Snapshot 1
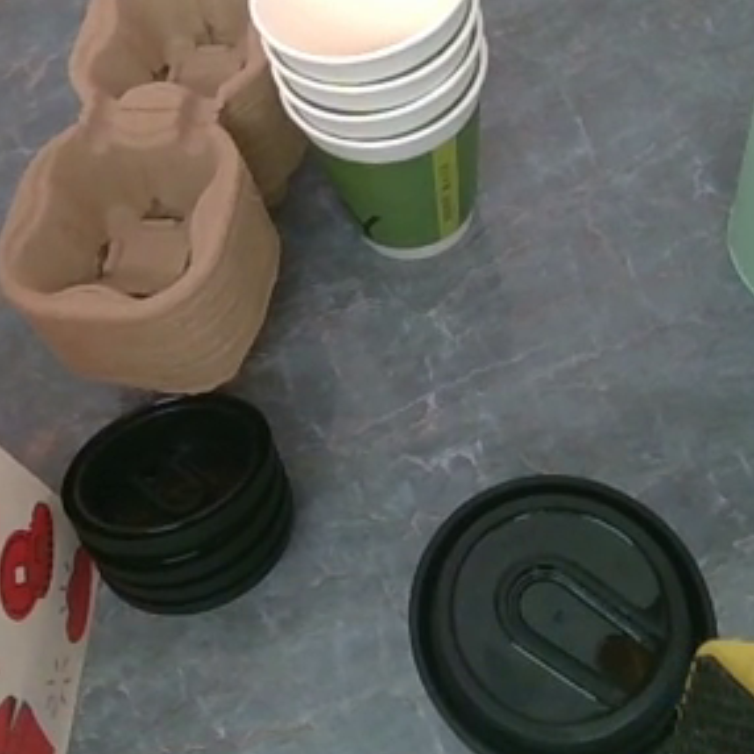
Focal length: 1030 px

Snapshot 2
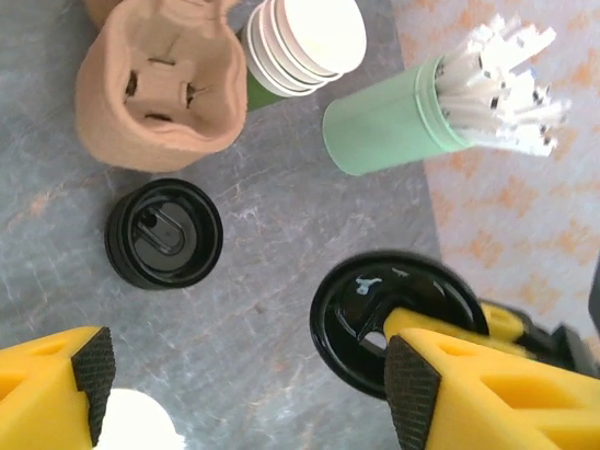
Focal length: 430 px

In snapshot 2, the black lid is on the left.
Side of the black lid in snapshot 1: right.
